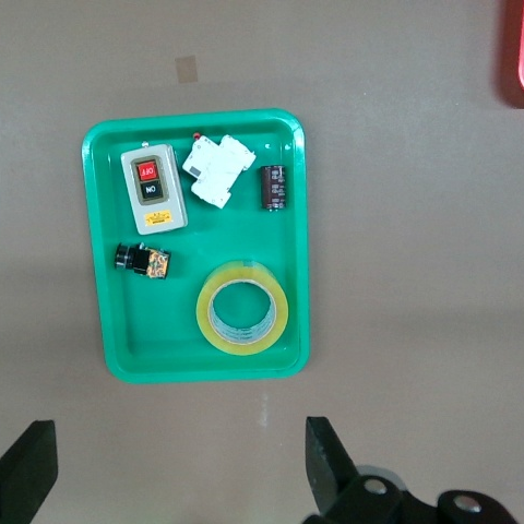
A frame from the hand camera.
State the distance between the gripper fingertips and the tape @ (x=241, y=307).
The tape @ (x=241, y=307) is 39.6 centimetres away.
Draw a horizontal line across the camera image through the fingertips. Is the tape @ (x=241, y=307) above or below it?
The tape @ (x=241, y=307) appears above the fingertips in the camera image.
